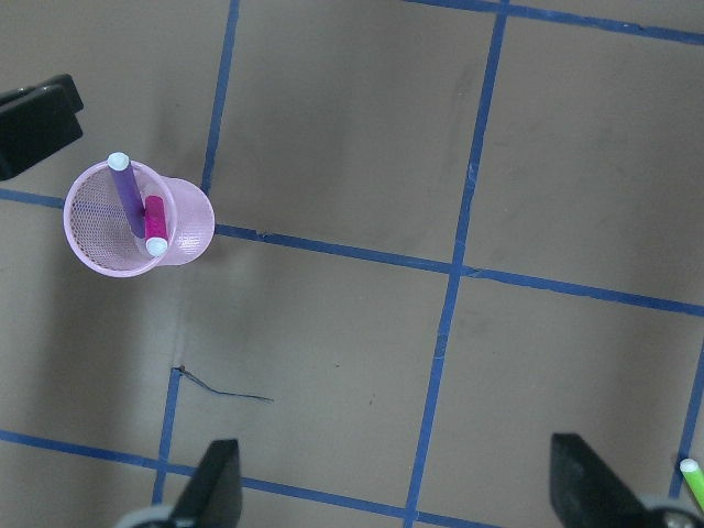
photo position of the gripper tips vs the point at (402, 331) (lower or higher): lower
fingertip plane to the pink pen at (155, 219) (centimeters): 24.6
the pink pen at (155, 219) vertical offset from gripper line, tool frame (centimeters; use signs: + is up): +6.6
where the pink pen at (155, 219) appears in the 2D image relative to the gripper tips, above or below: above
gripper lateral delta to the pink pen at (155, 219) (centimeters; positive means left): +16.7
